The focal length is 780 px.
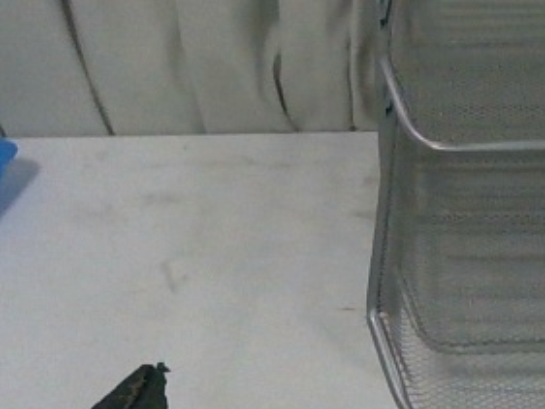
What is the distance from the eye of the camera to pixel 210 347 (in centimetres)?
51.4

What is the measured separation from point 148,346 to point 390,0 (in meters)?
0.273

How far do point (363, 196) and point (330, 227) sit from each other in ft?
0.172

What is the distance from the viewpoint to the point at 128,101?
767mm

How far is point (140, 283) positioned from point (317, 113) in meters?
0.251

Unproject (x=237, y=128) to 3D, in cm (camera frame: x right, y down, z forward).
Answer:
(-3.2, -7.4, 76.6)

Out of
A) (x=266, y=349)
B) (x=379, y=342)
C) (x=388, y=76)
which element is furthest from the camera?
(x=266, y=349)

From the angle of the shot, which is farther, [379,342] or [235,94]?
[235,94]

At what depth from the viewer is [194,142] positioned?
2.520 feet

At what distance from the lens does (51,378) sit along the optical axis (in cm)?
50.8

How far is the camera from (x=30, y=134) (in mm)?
810

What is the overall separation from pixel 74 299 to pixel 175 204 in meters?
0.132

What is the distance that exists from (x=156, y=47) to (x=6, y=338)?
303 millimetres

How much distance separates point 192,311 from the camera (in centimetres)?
55.0

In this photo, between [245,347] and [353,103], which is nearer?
[245,347]

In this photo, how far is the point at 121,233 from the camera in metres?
0.646

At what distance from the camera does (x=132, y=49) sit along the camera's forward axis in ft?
2.401

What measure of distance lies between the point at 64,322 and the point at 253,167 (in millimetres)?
232

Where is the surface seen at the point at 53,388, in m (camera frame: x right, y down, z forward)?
(-0.133, 0.114, 0.501)

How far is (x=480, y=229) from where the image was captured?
583 millimetres

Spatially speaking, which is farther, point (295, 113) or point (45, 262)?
point (295, 113)

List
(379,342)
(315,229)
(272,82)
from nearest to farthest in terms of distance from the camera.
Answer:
(379,342) → (315,229) → (272,82)

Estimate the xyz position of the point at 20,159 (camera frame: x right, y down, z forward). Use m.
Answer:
(-0.236, -0.043, 0.775)
